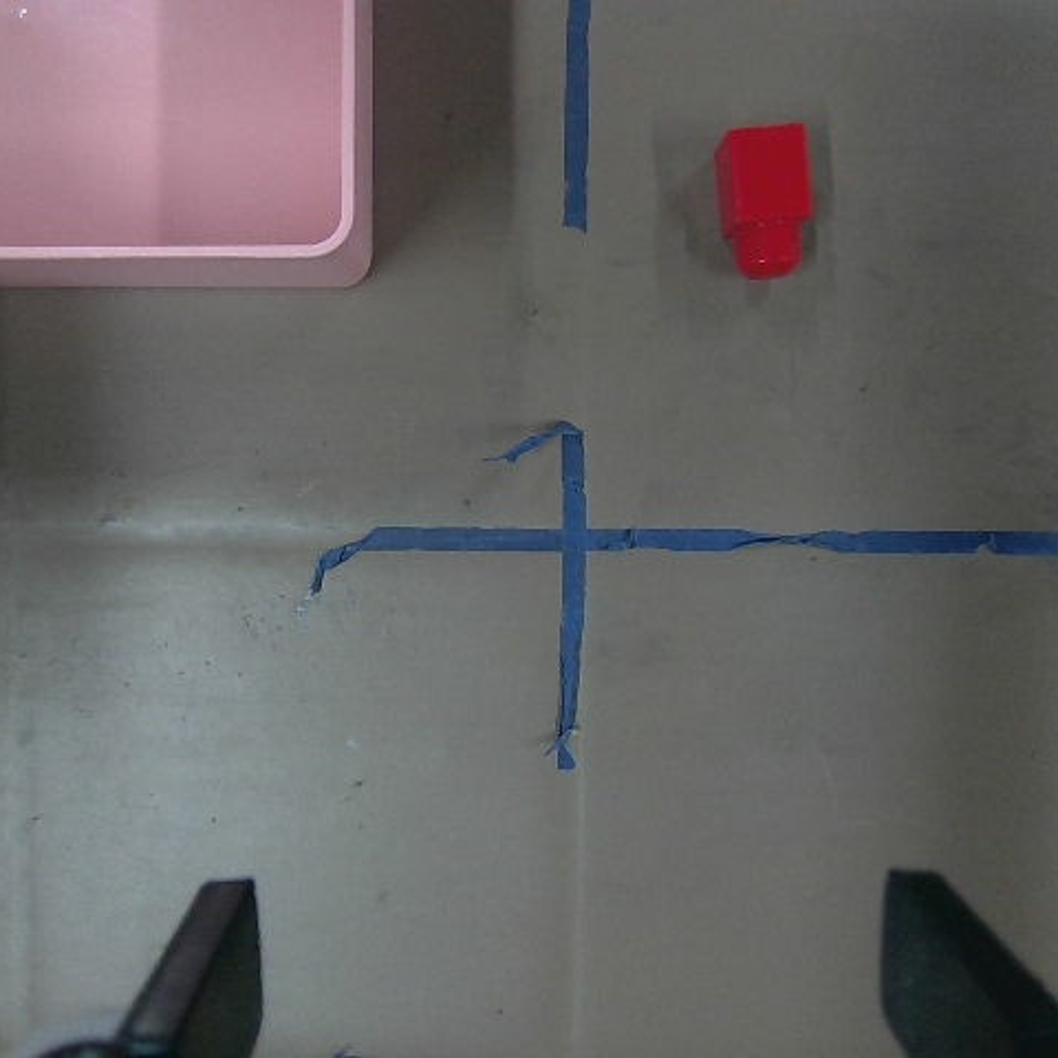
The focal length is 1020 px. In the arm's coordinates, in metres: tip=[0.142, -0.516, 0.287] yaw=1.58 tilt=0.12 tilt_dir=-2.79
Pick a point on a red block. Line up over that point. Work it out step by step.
Red block: pixel (761, 164)
Spot straight below the gripper: (546, 673)
Gap right in the image ~ 0.089 m
Gap up in the image ~ 0.209 m
Image right, in the arm's axes = (cos(yaw), sin(yaw)) = (cos(1.58), sin(1.58)) = (-0.009, 1.000)
Image up, in the arm's axes = (-sin(yaw), cos(yaw)) = (-1.000, -0.009)
Move = gap right * image right + gap up * image up = 0.089 * (-0.009, 1.000) + 0.209 * (-1.000, -0.009) = (-0.210, 0.087) m
Target = tip + move = (0.142, -0.516) + (-0.210, 0.087) = (-0.068, -0.429) m
Distance to move = sqrt((-0.210)**2 + 0.087**2) = 0.227 m
Already lined up (within 0.02 m)? 0.227 >= 0.02, so no
